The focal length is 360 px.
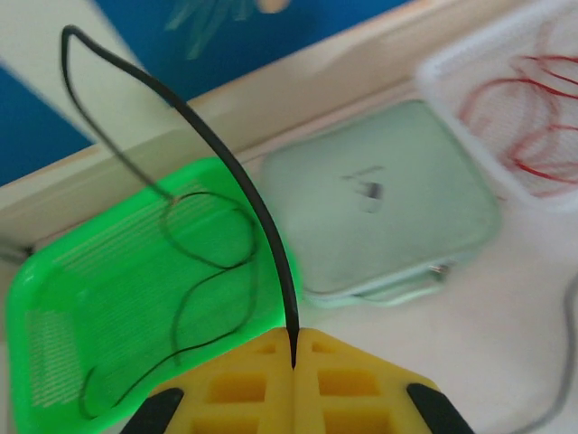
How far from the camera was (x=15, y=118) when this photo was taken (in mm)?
451

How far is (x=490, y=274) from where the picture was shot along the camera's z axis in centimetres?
45.2

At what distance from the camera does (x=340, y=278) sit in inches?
15.89

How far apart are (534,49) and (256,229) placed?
504mm

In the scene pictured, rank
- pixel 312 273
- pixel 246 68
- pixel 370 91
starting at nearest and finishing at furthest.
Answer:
pixel 312 273 → pixel 246 68 → pixel 370 91

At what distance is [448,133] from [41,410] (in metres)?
0.603

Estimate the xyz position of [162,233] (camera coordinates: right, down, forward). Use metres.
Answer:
(-0.200, 0.027, 0.558)

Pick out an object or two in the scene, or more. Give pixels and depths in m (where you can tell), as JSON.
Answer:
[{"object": "green tray", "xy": [54, 298], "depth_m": 0.523}, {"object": "black wire", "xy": [226, 154]}]

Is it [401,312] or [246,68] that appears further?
[246,68]

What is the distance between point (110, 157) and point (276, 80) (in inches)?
11.33

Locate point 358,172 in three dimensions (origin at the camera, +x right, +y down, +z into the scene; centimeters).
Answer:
(8.7, -5.6, 45.4)

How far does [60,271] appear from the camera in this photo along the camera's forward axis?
0.523m

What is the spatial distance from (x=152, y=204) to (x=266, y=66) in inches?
10.28

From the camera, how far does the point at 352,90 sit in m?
0.615

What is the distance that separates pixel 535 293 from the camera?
1.419 ft

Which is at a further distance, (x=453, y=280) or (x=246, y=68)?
(x=246, y=68)

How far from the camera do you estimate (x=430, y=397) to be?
0.060 metres

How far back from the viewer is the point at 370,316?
18.25 inches
